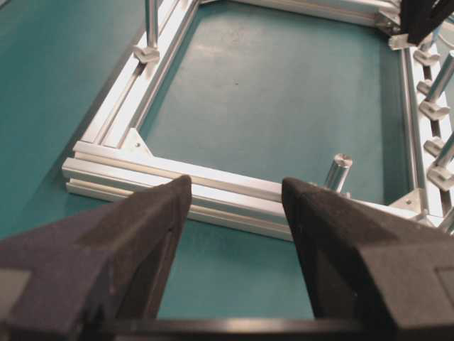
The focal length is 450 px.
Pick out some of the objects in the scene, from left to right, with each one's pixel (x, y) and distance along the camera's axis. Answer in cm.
- aluminum frame: [111, 161]; 35.3 cm
- metal rod: [152, 22]; 42.4 cm
- metal rod: [341, 164]; 29.4 cm
- metal rod: [425, 47]; 48.0 cm
- metal rod: [446, 72]; 39.8 cm
- metal rod: [446, 155]; 36.1 cm
- metal rod: [447, 225]; 32.0 cm

